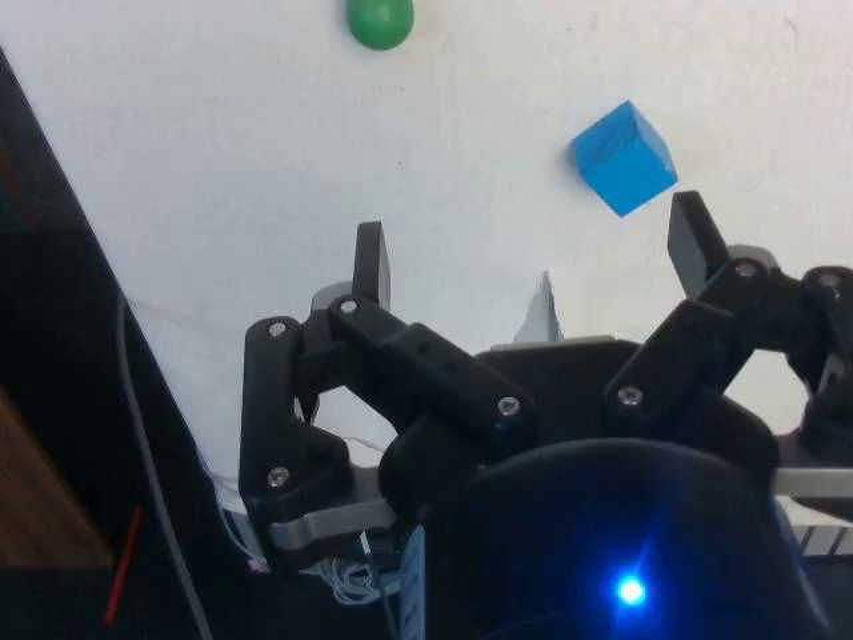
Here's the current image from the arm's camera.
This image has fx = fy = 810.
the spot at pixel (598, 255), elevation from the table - 0.0 centimeters
